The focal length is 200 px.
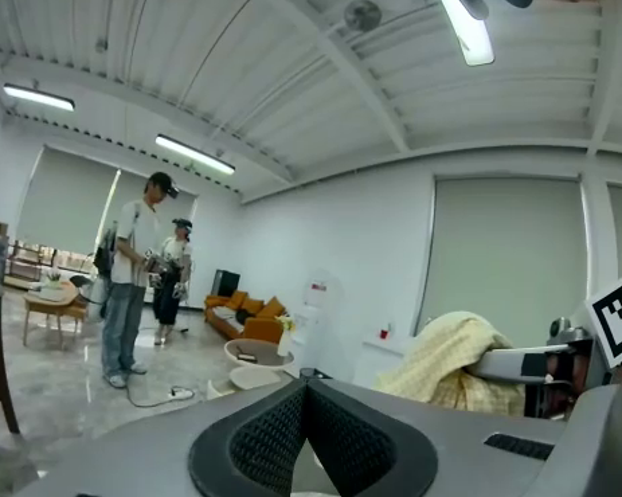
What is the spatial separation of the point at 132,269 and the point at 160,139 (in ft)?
6.431

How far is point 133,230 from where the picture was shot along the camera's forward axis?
3.800 feet

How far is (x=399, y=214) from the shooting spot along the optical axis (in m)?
2.168

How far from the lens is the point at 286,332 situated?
1.582m

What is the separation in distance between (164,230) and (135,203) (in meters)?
2.901

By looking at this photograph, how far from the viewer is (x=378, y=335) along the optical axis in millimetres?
1875

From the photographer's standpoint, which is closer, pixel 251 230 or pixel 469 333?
pixel 469 333

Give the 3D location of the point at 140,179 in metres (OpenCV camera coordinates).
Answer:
(-3.344, -1.510, 3.296)

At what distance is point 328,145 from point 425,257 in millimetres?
1828

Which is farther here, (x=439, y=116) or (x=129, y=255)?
(x=439, y=116)

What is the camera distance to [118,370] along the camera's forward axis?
111.0 centimetres

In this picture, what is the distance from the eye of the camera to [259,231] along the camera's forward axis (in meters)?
3.878

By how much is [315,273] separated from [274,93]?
6.581ft

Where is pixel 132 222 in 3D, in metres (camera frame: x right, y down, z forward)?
(-1.245, -0.231, 1.156)

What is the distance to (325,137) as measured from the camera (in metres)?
2.457

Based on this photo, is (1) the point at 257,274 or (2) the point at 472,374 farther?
(1) the point at 257,274

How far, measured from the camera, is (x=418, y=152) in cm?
202.0

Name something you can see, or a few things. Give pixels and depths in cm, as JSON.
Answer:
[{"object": "clothing", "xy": [446, 357], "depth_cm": 13.5}]
